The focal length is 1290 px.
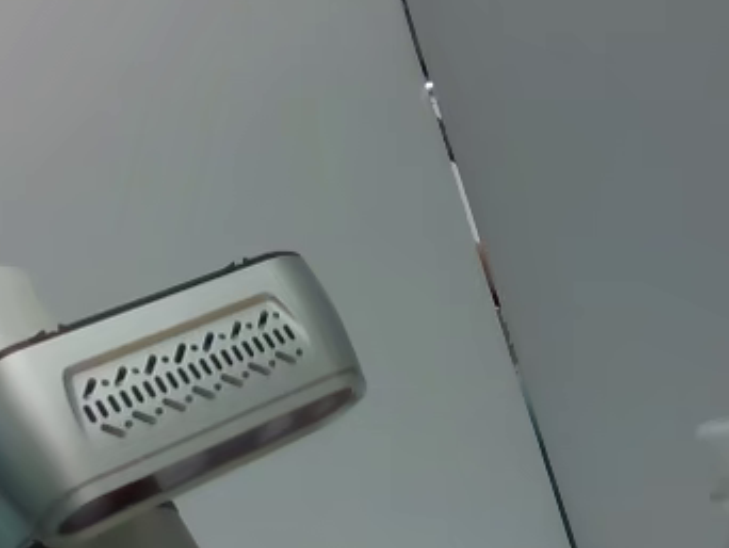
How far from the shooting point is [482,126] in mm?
936

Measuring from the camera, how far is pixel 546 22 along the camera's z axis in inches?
33.00

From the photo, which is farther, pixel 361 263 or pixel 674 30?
pixel 361 263

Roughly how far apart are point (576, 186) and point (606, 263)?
55 mm

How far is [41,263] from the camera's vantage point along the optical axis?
860 millimetres

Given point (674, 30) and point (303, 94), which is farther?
point (303, 94)

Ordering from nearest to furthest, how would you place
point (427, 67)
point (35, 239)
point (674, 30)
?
point (674, 30) < point (35, 239) < point (427, 67)

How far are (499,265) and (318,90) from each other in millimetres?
186

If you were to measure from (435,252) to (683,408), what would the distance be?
240mm

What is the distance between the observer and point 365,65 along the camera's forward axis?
97.2 cm

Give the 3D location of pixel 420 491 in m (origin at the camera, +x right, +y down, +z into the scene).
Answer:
(0.041, 0.158, 0.931)

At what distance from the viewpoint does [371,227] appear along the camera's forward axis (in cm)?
95.2

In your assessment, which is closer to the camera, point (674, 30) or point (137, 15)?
point (674, 30)

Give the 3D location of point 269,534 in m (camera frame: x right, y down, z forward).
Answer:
(-0.066, 0.180, 0.886)

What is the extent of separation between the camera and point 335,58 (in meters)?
0.963

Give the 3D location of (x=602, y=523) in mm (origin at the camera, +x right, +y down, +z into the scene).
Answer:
(172, 180, 922)

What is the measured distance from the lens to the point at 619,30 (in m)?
0.776

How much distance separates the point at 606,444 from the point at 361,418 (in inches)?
6.87

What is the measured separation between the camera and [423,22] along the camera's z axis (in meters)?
0.974

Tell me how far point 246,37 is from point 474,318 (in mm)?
265

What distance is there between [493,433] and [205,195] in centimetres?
27.6

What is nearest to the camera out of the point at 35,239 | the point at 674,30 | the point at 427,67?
the point at 674,30

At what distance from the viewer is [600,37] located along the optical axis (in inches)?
31.19
